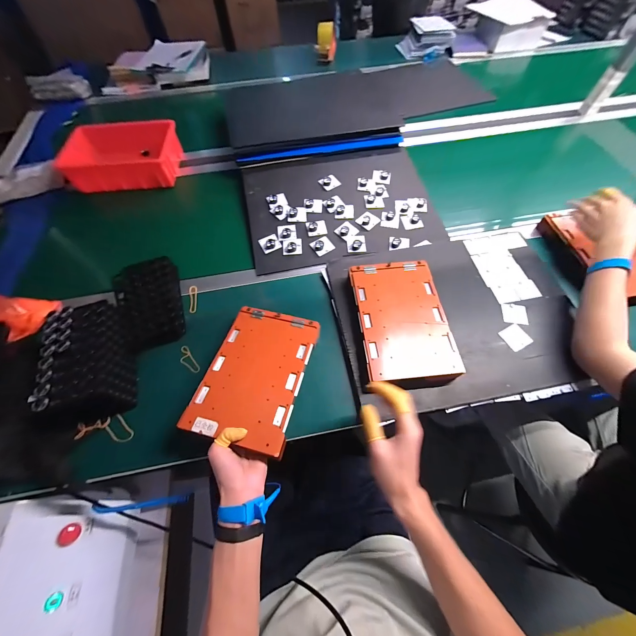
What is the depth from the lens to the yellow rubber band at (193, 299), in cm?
63.0
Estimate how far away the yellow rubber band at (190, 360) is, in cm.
56.3
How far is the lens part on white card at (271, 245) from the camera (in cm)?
67.9
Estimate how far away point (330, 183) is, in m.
0.753
